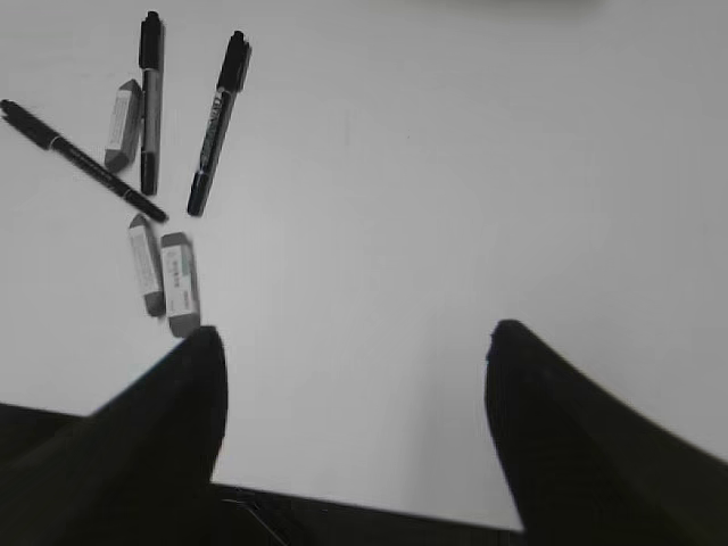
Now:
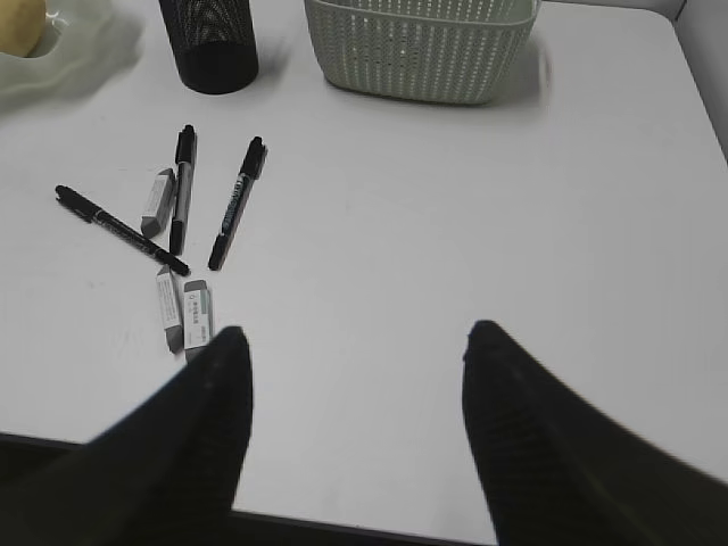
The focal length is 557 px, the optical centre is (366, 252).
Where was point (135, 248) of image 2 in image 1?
[102, 186]
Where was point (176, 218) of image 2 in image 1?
[146, 149]
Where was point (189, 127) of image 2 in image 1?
[153, 15]
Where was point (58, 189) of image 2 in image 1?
[4, 104]
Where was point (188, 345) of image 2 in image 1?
[170, 312]
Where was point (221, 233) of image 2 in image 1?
[199, 171]
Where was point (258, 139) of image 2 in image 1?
[239, 34]
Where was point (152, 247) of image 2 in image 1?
[121, 187]
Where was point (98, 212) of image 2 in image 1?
[54, 138]
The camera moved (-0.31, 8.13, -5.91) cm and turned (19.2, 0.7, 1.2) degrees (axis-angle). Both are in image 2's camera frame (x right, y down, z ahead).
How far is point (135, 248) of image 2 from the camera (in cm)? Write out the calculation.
In image 1: (102, 186)
Lens distortion: small
Without the rotation = (102, 186) rotated by (-19.2, -0.7, -1.2) degrees = (89, 381)
Disparity in y = 381 − 248 = 133 px
Pixels from centre = 381 − 252 = 129 px
Depth = (focal length × move down − pixels from centre × move ahead) / disparity = (557 × 8.13 − 129 × (-5.91)) / 133 = (4528.41 − (-762.39)) / 133 = 5290.8 / 133 = 39.8 cm
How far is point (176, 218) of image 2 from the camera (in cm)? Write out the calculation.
In image 1: (146, 149)
Lens distortion: small
Without the rotation = (146, 149) rotated by (-19.2, -0.7, -1.2) degrees = (139, 342)
Disparity in y = 342 − 218 = 124 px
Pixels from centre = 342 − 252 = 90 px
Depth = (focal length × move down − pixels from centre × move ahead) / disparity = (557 × 8.13 − 90 × (-5.91)) / 124 = (4528.41 − (-531.9)) / 124 = 5060.31 / 124 = 40.8 cm
